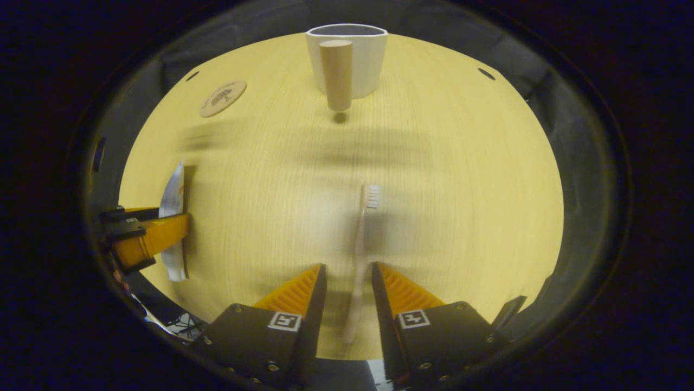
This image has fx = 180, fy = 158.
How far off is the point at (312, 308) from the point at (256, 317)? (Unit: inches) Best guess: 1.3 in.
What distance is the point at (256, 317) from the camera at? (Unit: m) 0.064 m.
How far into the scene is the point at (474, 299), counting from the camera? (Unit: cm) Somewhere near 14.0 cm.
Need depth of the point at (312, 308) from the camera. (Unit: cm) Roughly 8.7 cm.
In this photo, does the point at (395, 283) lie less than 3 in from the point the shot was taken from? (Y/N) N
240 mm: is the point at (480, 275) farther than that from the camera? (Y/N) N
